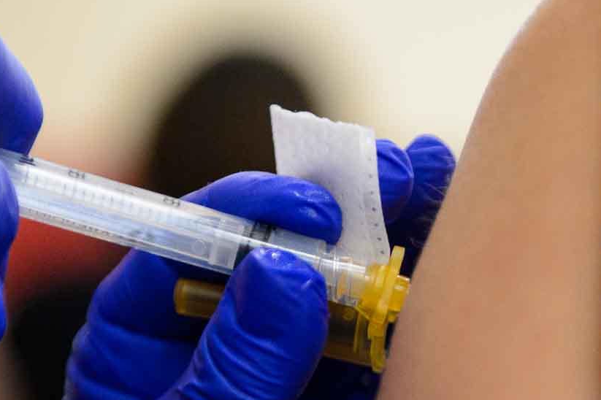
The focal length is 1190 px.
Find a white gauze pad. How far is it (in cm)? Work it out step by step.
Pixel: (337, 174)
Edges: (274, 104), (389, 255)
Apparent size = √((389 − 274)² + (255 − 104)²) = 190 px
Physical size ≈ 3.4 cm
Distance = focal length × physical size ÷ apparent size = 1190 × 3.4 ÷ 190 = 21.3 cm
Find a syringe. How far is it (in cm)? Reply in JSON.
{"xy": [204, 239], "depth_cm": 21.8}
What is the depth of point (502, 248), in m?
0.14
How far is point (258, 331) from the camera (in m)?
0.21
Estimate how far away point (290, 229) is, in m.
0.21
